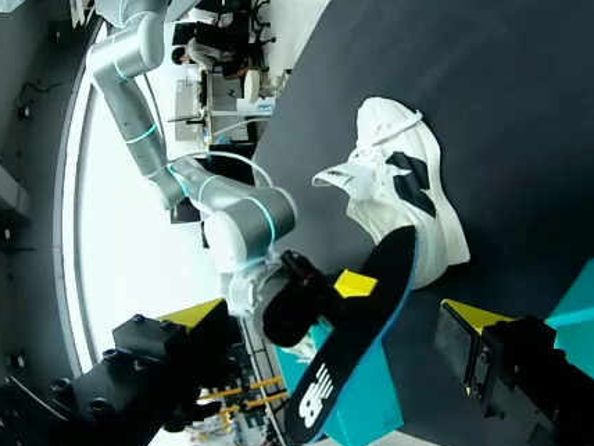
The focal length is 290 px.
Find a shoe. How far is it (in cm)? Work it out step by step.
Position in the image: (390, 181)
Edge pixels: (365, 230), (439, 158)
Span in the image = √((439 - 365)² + (230 - 158)²) = 103 px
True span ≈ 13.9 cm
Distance from the camera = focal length × true span / span in the image = 290 × 13.9 / 103 = 39.1 cm
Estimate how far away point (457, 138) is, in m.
0.357
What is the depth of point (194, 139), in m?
3.369
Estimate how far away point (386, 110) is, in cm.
40.7
